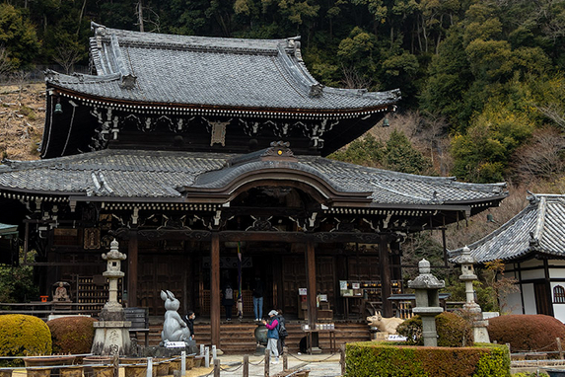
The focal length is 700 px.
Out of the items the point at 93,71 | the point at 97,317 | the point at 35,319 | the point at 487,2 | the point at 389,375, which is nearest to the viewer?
the point at 389,375

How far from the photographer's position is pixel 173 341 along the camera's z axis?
1776 cm

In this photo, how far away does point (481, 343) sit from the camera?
1488 cm

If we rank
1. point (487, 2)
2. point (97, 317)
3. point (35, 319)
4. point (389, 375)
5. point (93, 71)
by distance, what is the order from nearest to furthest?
point (389, 375) → point (35, 319) → point (97, 317) → point (93, 71) → point (487, 2)

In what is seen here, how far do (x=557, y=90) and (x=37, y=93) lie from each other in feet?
114

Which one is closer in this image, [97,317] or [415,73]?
[97,317]

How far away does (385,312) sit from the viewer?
22592 mm

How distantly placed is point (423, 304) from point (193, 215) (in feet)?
26.2

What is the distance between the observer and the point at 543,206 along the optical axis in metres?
29.2

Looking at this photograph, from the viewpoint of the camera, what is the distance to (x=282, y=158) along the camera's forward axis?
20.5 m

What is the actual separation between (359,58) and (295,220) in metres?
34.3

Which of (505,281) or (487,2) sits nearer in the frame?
(505,281)

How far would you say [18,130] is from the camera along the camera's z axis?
145 ft

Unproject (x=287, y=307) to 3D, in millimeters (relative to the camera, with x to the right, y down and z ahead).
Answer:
(107, 3744, 23011)

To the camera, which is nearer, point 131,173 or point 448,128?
point 131,173

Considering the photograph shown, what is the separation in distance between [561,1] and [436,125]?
1130cm

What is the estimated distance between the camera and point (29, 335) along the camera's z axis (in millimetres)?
16009

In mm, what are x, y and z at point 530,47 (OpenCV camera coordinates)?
(16048, -9227, 46730)

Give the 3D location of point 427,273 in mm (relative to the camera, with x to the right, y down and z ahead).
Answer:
(3060, 1782, 15692)

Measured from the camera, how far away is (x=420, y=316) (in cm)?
1571

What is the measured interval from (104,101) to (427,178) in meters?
12.1

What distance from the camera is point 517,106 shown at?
44028mm

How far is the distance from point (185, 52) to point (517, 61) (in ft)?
82.4
